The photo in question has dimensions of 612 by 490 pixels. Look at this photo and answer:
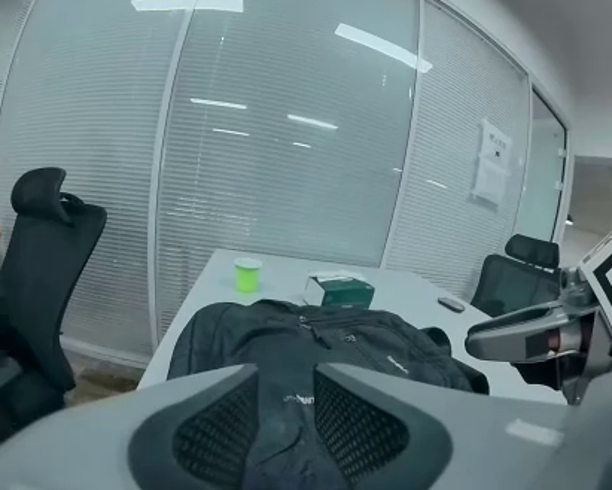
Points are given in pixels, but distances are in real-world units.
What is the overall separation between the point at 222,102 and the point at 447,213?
48.42 inches

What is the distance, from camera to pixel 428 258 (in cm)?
118.3

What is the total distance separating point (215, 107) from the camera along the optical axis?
0.785 metres

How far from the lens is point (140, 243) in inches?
32.27

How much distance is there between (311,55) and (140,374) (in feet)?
5.803

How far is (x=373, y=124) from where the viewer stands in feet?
3.100

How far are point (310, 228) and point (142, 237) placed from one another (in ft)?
2.426

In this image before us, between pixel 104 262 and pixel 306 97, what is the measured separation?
1152 mm

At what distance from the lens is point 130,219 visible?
2.585ft

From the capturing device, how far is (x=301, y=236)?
0.994m

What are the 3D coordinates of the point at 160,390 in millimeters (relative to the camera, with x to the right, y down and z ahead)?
(-51, 52, 60)

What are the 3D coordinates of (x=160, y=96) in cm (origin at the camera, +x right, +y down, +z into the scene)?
(-57.0, -61.6, 70.9)

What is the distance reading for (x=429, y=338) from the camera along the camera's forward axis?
0.351m

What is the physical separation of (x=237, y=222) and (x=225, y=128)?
389 millimetres

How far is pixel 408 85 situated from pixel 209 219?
112.4cm

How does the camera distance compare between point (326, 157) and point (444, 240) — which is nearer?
point (326, 157)

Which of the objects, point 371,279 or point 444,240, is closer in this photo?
point 371,279

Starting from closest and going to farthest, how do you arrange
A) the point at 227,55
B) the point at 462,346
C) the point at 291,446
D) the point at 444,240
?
the point at 291,446, the point at 462,346, the point at 227,55, the point at 444,240

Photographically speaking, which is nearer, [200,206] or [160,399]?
[160,399]

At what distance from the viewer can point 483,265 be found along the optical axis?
1.267 m

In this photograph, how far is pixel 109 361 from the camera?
0.877m

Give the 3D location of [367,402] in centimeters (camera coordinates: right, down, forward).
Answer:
(2.1, 5.1, 6.3)

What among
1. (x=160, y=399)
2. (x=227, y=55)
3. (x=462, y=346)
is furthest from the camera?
(x=227, y=55)
